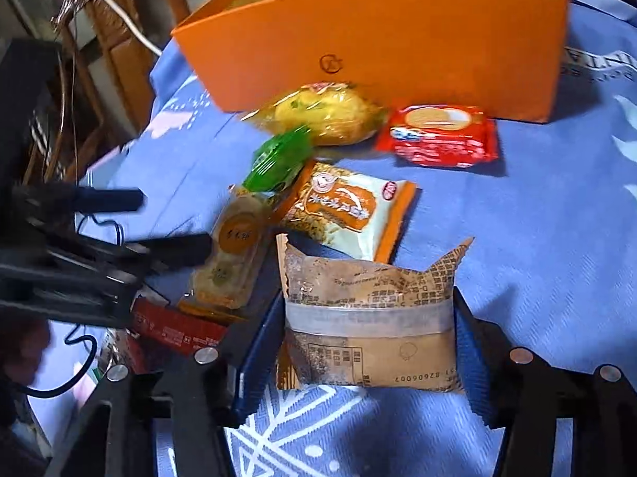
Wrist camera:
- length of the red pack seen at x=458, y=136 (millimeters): 80
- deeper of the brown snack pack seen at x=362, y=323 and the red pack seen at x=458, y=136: red pack
